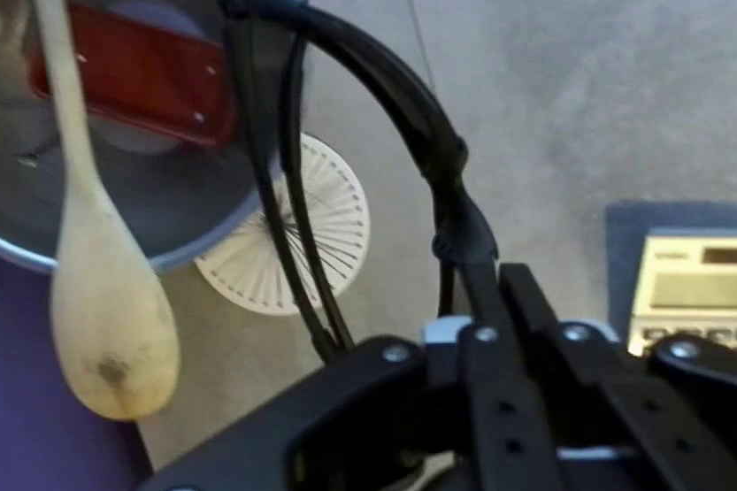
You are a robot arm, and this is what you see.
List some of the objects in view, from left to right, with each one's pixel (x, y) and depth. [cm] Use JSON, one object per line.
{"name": "red rectangular object", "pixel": [158, 80], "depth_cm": 31.9}
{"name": "white round disc", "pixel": [245, 268], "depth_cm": 36.6}

